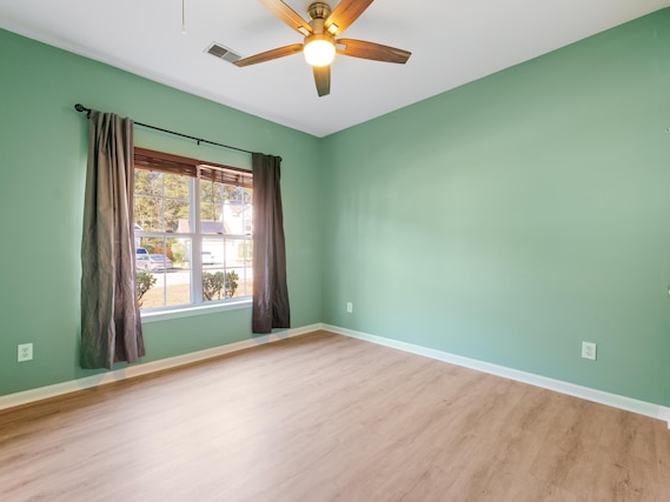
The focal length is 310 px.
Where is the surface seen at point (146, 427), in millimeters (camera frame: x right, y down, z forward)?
(-1240, 1160, 2007)

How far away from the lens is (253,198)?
3.70m

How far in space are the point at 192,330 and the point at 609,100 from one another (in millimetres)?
4098

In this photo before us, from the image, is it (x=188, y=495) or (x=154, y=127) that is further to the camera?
(x=154, y=127)

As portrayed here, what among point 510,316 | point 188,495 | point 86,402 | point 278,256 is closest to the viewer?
point 188,495

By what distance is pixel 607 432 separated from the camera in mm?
2049

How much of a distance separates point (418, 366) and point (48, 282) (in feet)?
10.8

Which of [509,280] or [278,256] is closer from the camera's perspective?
[509,280]

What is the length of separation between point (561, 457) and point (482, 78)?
3.05 m

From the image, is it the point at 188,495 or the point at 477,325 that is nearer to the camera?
the point at 188,495

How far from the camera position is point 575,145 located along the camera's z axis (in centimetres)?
254

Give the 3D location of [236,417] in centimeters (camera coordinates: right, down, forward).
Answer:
(-69, 116, 214)

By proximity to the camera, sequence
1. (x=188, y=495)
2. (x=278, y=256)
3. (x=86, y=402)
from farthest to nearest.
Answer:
1. (x=278, y=256)
2. (x=86, y=402)
3. (x=188, y=495)

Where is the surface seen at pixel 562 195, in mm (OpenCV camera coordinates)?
(1816, -444, 2589)

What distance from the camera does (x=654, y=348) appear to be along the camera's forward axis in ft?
7.35

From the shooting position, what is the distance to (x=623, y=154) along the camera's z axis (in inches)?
92.4

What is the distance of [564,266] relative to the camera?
258 cm

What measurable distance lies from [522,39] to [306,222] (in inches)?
115

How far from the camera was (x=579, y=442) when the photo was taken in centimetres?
194

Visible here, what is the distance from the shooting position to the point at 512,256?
2841 millimetres

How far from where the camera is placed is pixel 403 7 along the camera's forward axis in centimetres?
212

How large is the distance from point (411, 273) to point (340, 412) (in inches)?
70.7

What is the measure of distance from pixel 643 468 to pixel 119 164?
405 cm
